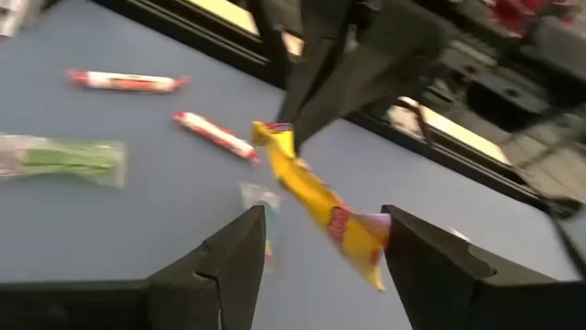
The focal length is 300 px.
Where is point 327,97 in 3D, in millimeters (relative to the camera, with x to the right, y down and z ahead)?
(13, -29, 126)

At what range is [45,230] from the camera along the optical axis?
15.9cm

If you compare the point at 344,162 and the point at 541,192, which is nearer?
the point at 344,162

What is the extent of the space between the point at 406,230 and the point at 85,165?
19.0 cm

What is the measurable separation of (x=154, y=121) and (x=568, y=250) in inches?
23.59

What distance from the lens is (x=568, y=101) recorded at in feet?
0.369

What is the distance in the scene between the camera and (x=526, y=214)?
474mm

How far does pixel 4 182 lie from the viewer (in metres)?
0.164

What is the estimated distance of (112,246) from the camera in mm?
169

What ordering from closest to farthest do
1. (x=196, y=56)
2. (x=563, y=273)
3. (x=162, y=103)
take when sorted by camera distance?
1. (x=162, y=103)
2. (x=196, y=56)
3. (x=563, y=273)

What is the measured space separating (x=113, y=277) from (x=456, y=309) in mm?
168

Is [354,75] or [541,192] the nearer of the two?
[354,75]

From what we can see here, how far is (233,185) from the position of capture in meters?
0.239

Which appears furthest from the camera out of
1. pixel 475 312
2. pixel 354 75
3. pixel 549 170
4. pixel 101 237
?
pixel 549 170

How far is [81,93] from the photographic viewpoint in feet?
0.740

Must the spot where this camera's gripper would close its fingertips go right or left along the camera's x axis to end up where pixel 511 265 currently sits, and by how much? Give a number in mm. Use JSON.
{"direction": "right", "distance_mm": 38}

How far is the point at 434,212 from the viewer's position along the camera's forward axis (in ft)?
1.155

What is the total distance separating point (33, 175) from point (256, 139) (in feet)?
0.486

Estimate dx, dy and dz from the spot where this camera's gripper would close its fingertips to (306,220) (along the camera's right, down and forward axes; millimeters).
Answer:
(-2, 27, 142)

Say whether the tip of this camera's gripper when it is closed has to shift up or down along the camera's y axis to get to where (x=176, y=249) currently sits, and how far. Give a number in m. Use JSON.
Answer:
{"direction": "down", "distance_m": 0.034}

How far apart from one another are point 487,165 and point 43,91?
588 mm

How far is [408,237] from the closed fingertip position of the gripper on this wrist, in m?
0.034

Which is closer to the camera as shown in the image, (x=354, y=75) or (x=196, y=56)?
(x=354, y=75)

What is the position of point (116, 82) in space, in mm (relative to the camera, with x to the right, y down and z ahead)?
(-146, -69, 240)

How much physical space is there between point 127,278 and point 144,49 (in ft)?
0.741

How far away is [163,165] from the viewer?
0.220 m

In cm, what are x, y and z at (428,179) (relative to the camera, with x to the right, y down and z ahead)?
(17.9, 1.7, 39.8)
